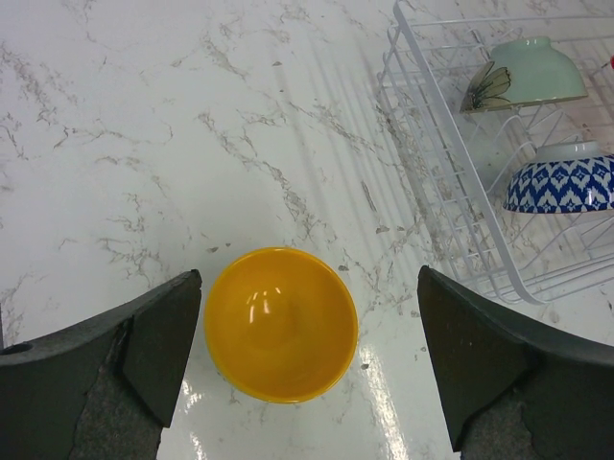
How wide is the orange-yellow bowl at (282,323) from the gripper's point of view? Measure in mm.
109 mm

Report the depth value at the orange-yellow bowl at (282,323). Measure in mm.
308 mm

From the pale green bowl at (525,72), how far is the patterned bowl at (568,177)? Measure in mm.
111 mm

